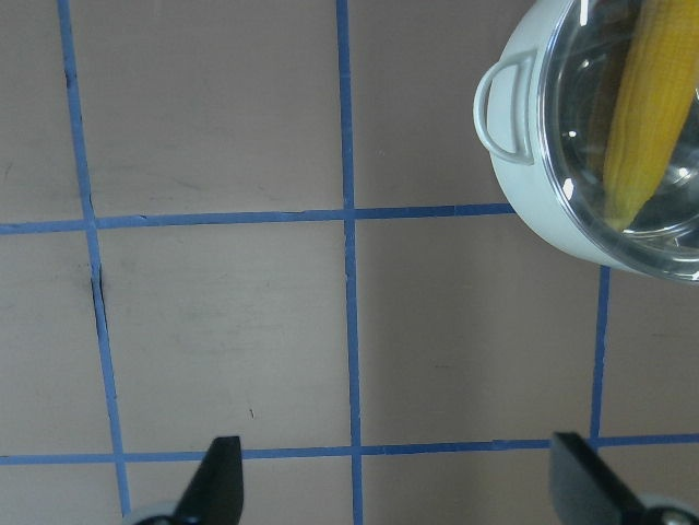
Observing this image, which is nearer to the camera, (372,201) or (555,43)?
(555,43)

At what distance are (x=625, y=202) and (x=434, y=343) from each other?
209 mm

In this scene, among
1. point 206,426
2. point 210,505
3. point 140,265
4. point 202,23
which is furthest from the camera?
point 206,426

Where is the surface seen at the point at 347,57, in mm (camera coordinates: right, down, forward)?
(-6, -178, 441)

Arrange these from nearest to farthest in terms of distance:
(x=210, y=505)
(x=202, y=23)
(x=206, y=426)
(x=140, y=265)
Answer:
(x=210, y=505) → (x=202, y=23) → (x=140, y=265) → (x=206, y=426)

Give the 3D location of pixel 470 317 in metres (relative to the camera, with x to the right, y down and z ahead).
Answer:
(0.111, 0.054, 0.484)

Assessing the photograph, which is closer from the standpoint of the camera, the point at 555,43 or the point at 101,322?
the point at 555,43

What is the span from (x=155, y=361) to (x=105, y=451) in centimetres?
11.3

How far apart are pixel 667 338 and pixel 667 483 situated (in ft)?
0.52

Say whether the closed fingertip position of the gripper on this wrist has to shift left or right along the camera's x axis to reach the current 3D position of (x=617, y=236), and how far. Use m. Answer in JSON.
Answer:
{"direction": "right", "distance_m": 0.168}

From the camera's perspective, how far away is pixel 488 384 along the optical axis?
19.55 inches

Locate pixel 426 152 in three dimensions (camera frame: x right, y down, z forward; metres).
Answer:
(0.065, -0.098, 0.456)

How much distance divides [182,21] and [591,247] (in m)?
0.38

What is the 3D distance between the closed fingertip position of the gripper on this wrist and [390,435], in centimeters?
36.6

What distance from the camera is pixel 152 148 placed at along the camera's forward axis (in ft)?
1.49

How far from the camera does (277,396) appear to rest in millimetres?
500

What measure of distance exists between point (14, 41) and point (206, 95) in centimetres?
17.3

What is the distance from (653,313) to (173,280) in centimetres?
45.9

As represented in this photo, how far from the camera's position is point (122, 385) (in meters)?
0.50

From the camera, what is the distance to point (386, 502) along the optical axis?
52.1cm

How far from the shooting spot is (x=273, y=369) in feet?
1.62

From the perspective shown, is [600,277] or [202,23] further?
[600,277]

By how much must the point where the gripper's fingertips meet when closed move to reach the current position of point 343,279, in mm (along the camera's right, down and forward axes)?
(-22, -42, 317)

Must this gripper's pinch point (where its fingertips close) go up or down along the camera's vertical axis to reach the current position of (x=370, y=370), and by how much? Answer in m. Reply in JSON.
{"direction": "down", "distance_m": 0.048}

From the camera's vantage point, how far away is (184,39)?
438 mm

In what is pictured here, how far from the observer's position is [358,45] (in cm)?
43.9

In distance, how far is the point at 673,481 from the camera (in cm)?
51.6
